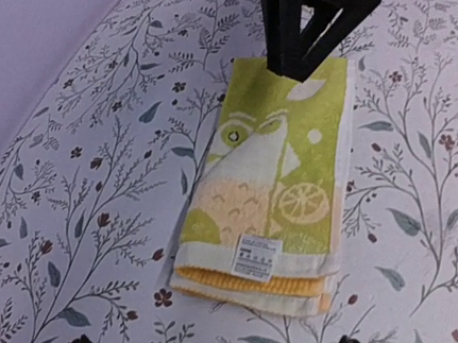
Is the white label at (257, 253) skinnier than 0.07 meters?
(a) Yes
(b) No
(a)
In the camera's frame, what displacement brings the white label at (257, 253) to where the yellow-green terry towel at (260, 232) is? Give left/right, up/down and forward/back. (in m)
Right by 0.004 meters, up by 0.013 meters, forward by 0.014 meters.
